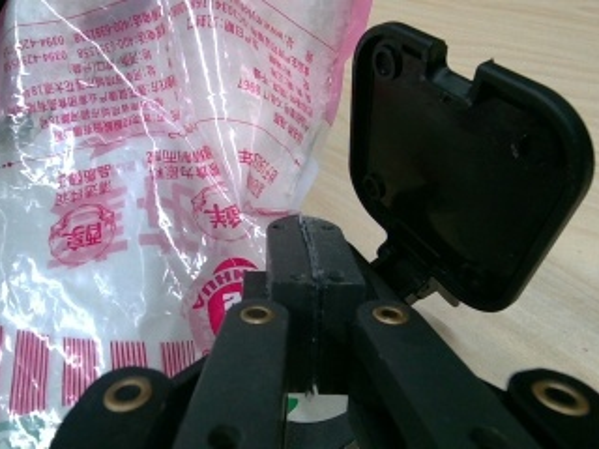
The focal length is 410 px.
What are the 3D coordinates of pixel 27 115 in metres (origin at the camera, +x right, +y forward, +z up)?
(-0.097, 0.136, 0.039)

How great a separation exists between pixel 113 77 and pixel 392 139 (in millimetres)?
104

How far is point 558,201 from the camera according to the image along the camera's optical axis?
90 mm

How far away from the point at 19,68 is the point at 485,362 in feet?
0.78

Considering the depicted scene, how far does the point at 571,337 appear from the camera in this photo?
203 mm

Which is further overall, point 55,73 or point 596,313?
point 596,313

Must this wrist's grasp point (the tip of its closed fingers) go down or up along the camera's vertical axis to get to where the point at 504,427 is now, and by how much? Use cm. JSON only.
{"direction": "down", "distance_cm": 1.6}

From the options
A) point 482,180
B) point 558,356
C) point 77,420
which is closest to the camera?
point 77,420

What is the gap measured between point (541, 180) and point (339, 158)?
0.22 m

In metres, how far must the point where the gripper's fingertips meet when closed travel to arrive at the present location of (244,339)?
0.05

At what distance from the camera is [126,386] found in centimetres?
5.8

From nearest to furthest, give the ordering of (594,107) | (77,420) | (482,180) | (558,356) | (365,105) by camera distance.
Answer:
(77,420) → (482,180) → (365,105) → (558,356) → (594,107)

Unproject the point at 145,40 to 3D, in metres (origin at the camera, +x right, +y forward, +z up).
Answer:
(-0.057, 0.145, 0.068)

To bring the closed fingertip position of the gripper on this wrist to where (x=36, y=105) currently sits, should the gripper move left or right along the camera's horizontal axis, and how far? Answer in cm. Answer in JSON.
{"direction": "left", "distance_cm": 9.3}

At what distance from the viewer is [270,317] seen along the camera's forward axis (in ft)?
0.24

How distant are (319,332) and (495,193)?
0.188 ft

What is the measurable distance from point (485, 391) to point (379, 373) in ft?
0.05

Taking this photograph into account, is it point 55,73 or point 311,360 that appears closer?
point 311,360

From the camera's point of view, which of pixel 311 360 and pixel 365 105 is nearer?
pixel 311 360

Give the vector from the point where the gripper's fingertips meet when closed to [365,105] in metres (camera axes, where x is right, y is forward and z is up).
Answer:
(0.023, 0.023, 0.048)

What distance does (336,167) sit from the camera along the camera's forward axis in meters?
0.30

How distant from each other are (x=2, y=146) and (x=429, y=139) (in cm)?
14.3

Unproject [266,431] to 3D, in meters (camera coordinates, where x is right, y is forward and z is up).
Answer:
(-0.004, 0.050, -0.026)

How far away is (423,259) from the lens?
14.6 cm

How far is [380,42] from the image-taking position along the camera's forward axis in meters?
0.12

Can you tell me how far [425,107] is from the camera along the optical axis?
0.11 meters

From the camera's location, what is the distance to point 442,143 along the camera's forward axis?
0.371 feet
